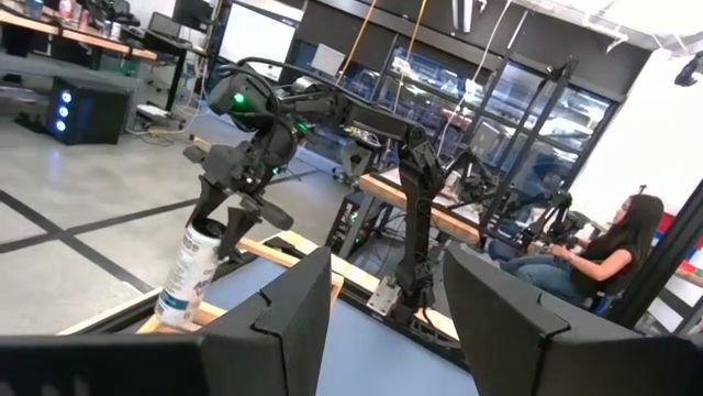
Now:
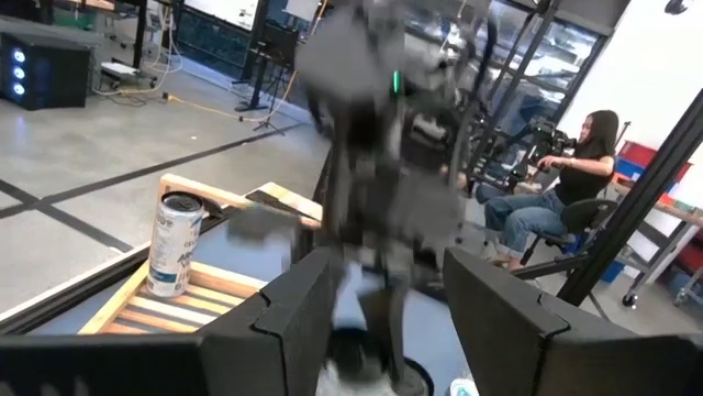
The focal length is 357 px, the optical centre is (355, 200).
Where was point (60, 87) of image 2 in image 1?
[98, 125]
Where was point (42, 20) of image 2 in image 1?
[91, 66]
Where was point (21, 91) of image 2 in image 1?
[62, 128]
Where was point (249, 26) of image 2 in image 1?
[276, 78]
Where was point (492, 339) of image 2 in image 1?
on the gripper
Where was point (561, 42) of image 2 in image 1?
[574, 105]
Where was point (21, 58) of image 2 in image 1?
[67, 99]
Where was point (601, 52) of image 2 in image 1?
[614, 117]
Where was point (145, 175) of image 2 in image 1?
[165, 212]
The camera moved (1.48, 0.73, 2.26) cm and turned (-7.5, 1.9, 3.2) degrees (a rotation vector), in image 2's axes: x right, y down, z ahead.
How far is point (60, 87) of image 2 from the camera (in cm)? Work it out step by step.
Same point in image 1: (98, 125)
Lens distortion: small
Without the rotation = (98, 125) rotated by (7.5, -1.9, -3.2) degrees = (65, 88)
Shift in x = 65 - 60 = 5 px, too small to triangulate
Depth ≈ 237.8 cm
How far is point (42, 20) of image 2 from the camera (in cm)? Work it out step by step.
Same point in image 1: (91, 66)
Lens distortion: small
Without the rotation = (91, 66) rotated by (7.5, -1.9, -3.2) degrees = (47, 22)
Shift in x = 47 - 42 = 5 px, too small to triangulate
Depth ≈ 237.8 cm
